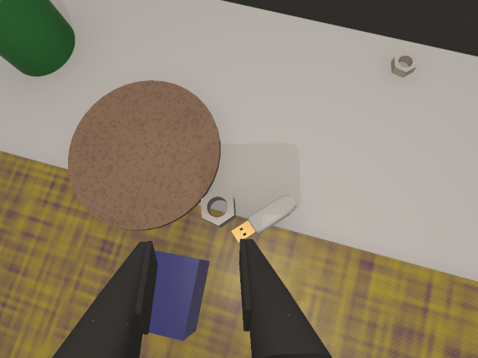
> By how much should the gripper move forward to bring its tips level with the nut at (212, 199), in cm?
6.9 centimetres
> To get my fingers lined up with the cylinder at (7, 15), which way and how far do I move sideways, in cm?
Left 11.3 centimetres
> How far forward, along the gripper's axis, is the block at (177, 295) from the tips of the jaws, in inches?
0.5 inches
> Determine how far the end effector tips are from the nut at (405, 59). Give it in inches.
7.4 inches
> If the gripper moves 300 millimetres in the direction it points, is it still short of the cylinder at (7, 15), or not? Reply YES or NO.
NO
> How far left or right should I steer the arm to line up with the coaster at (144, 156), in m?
Left 0.039 metres
